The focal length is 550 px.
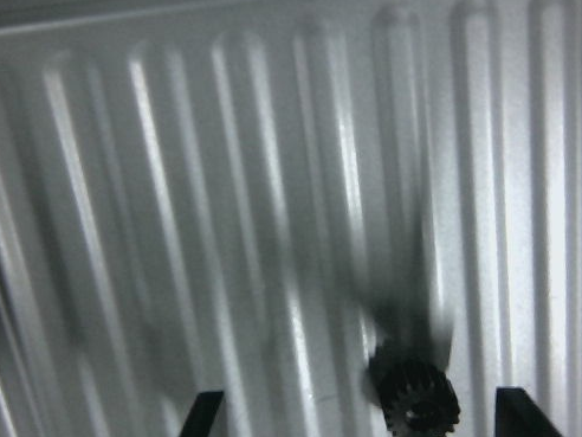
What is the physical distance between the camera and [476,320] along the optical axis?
0.16 meters

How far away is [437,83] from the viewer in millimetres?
140

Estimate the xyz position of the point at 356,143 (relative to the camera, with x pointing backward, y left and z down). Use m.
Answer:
(-0.143, -0.017, -0.020)

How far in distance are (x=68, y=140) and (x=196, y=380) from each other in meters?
0.07

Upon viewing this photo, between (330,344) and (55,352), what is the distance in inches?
3.00

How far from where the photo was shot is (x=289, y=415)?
163 mm

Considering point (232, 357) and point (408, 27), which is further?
point (232, 357)

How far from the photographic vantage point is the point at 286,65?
0.452 ft

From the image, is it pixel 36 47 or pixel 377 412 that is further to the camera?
pixel 377 412

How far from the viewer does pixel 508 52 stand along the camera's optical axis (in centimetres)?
13.9

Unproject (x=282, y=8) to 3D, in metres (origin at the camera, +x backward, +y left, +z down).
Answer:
(-0.134, 0.002, -0.051)

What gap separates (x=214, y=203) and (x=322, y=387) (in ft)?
0.21

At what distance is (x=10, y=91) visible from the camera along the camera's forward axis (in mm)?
137

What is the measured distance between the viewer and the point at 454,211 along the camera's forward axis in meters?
0.15

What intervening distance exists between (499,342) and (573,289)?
0.03 m

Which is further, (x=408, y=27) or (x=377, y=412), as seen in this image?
(x=377, y=412)

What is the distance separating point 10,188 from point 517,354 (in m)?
0.15

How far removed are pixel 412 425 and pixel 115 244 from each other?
0.311 feet

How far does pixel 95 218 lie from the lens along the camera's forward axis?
146 mm

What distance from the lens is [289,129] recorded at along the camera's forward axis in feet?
0.47

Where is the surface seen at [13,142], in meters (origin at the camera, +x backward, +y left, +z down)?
(-0.140, 0.069, -0.019)
